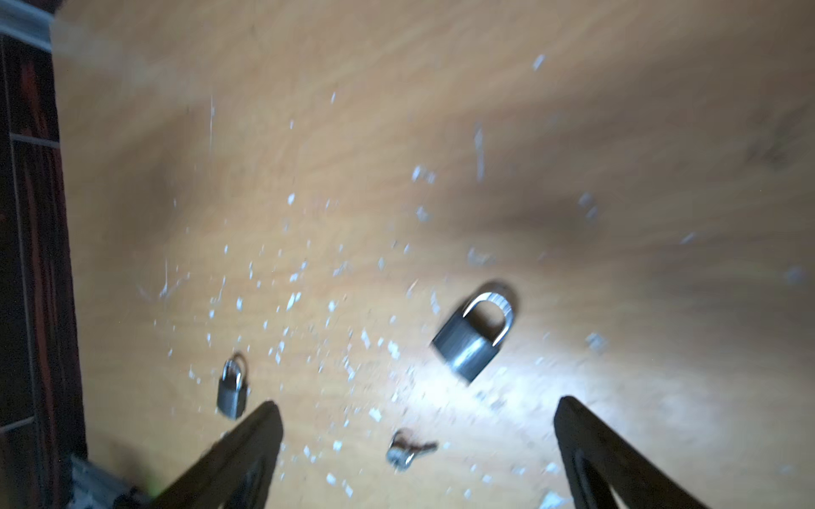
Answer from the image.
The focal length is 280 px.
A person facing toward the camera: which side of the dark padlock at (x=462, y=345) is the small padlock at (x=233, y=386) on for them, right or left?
right

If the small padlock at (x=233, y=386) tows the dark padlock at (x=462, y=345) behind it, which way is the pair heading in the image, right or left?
left

